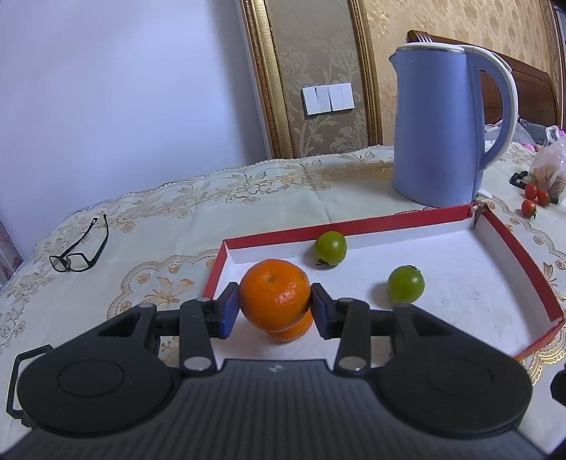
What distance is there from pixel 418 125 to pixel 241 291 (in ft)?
1.04

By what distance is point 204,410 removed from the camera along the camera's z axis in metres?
0.04

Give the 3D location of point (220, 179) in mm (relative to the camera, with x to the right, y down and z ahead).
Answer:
(-118, -96, 555)

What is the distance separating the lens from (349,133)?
33.11 inches

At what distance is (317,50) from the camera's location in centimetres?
68.7

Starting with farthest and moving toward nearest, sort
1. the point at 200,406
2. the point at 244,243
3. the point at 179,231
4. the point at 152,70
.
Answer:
the point at 152,70 > the point at 179,231 > the point at 244,243 > the point at 200,406

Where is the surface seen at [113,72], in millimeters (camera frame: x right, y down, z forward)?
(-538, -502, 645)

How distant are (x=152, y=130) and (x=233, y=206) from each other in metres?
0.56

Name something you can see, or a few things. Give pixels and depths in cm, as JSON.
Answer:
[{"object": "red-rimmed white tray", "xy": [388, 221], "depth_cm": 27.4}, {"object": "blue kettle", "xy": [439, 123], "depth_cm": 27.7}, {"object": "orange mandarin", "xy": [272, 290], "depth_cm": 12.7}]

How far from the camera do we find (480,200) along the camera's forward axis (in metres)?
0.32

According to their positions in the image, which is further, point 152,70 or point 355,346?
point 152,70

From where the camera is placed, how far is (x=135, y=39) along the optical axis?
24.08 inches

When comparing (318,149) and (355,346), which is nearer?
(355,346)

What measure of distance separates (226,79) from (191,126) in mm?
192

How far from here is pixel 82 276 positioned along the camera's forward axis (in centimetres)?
33.6

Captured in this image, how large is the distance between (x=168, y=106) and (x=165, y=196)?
1.333 feet

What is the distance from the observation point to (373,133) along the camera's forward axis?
846mm

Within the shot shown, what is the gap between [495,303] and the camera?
176 mm
